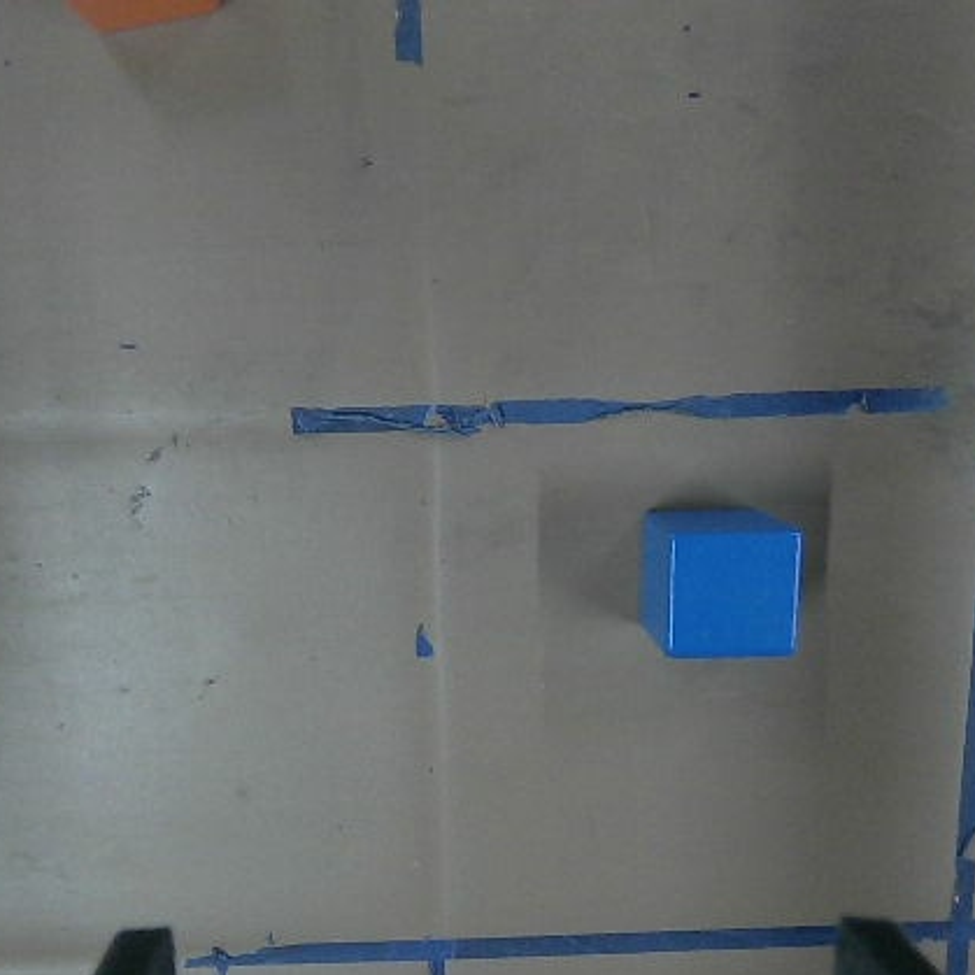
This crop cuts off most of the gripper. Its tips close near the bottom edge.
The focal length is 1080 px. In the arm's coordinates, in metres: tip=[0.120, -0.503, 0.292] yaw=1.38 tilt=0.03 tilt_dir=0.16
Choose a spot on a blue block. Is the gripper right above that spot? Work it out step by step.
Blue block: at (722, 568)
Spot straight below the gripper: (442, 599)
Offset right in the image: about 0.103 m
Offset up in the image: about 0.018 m
Image right, in the arm's axes = (cos(yaw), sin(yaw)) = (cos(1.38), sin(1.38)) = (0.190, 0.982)
Image up, in the arm's axes = (-sin(yaw), cos(yaw)) = (-0.982, 0.190)
Move = offset right * image right + offset up * image up = 0.103 * (0.190, 0.982) + 0.018 * (-0.982, 0.190) = (0.002, 0.105) m
Target = tip + move = (0.120, -0.503) + (0.002, 0.105) = (0.122, -0.398) m
Length of the move = sqrt(0.002^2 + 0.105^2) = 0.105 m
Lined up (within 0.02 m)? 0.105 >= 0.02, so no
